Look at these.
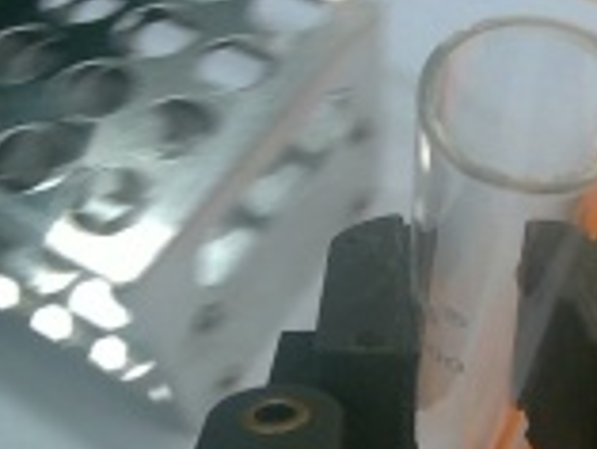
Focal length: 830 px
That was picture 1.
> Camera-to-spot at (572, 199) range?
7.0 cm
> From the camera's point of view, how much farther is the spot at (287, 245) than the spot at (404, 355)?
14.9 cm
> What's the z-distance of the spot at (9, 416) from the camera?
23.4 cm
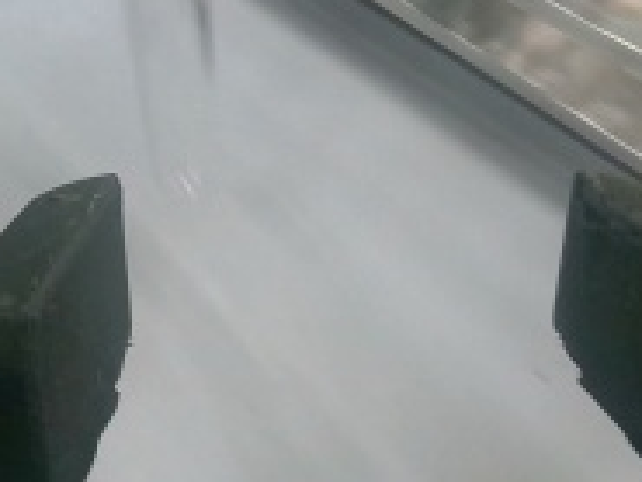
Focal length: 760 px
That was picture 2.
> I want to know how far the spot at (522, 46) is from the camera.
21.4 cm
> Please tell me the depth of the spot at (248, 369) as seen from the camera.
18.1 cm
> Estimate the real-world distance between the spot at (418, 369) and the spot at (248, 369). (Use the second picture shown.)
4.1 cm
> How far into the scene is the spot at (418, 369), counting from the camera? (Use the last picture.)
18.0 cm
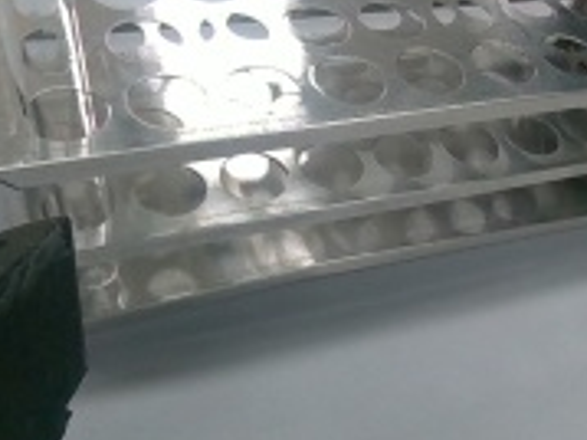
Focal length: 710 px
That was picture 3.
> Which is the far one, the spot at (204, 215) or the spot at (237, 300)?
The spot at (237, 300)
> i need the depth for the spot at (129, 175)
18.5 cm
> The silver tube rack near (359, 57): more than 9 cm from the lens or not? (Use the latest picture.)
Yes
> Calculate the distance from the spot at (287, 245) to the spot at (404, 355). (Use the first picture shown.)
15.0 cm
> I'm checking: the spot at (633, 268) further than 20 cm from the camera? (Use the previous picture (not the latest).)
No
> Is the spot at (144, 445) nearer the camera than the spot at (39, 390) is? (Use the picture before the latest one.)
No
